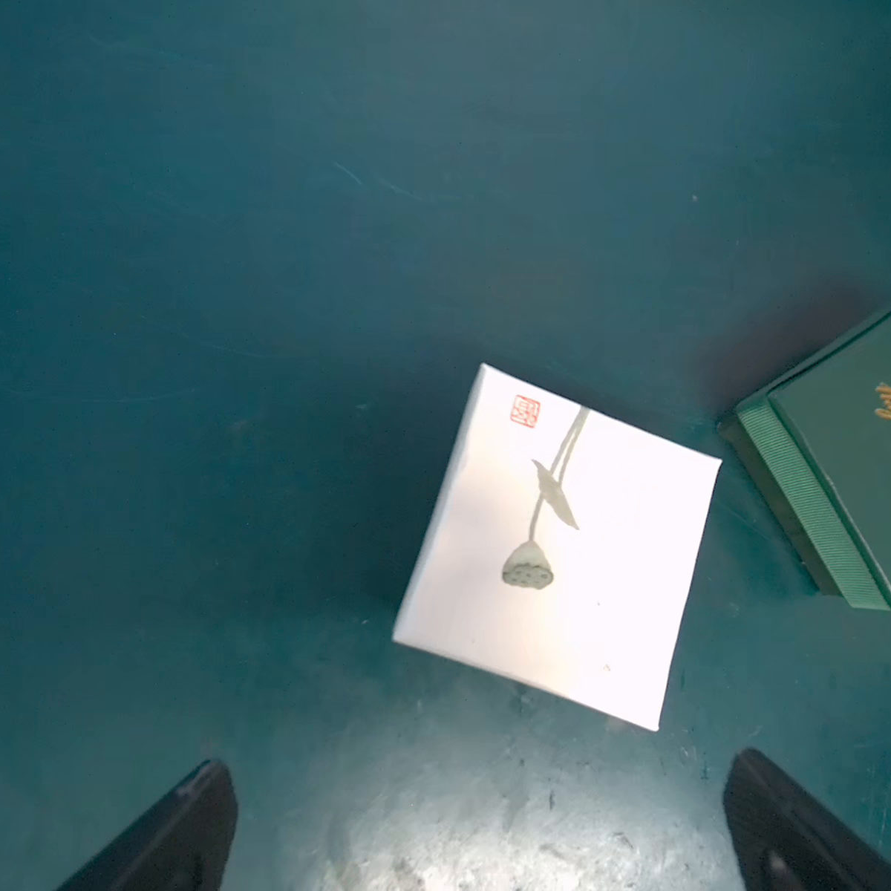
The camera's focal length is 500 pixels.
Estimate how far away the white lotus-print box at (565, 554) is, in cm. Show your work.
Real size ≈ 8.4 cm
Edge pixels: (521, 682), (613, 419)
Apparent size = √((613 - 521)² + (682 - 419)²) = 279 px
Distance = focal length × real size / apparent size = 500 × 8.4 / 279 = 15.1 cm
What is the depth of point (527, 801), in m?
0.182
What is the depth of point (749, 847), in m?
0.082
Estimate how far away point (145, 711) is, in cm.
16.9
